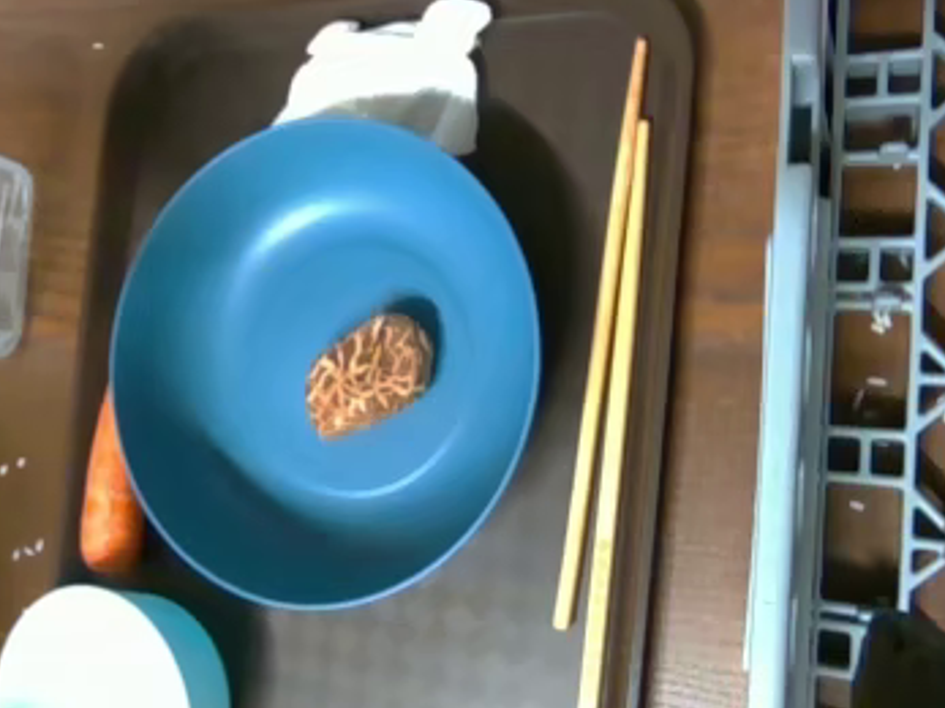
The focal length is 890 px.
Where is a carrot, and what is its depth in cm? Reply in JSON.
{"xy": [115, 521], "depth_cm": 43.1}
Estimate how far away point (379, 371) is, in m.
0.372
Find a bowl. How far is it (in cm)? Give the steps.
Pixel: (333, 230)
Endpoints: (325, 121), (325, 605)
Span in pixels = 605 - 121 = 484 px
Physical span ~ 20.1 cm
Distance = focal length * physical span / span in pixels = 890 * 20.1 / 484 = 37.0 cm
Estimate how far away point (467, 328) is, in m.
0.379
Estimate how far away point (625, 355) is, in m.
0.351
